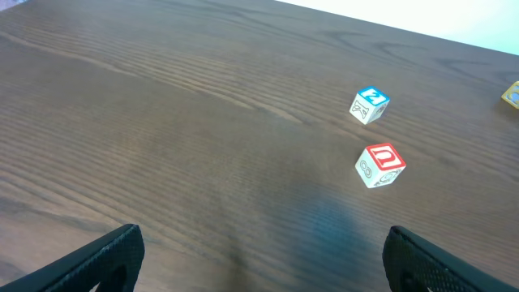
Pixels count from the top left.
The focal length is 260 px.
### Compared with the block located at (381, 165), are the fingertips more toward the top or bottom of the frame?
The fingertips are nearer the bottom of the frame than the block located at (381, 165).

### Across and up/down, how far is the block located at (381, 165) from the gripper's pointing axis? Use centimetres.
Move 11.3 centimetres to the right and 5.1 centimetres down.

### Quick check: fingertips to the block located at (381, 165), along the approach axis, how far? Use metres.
Roughly 0.142 metres ahead of the tips.

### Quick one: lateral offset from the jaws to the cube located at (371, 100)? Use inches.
I'd say 5.1 inches to the right.

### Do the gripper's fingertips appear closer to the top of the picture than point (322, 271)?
Yes.

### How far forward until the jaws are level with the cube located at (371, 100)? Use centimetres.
Around 22.9 centimetres forward.

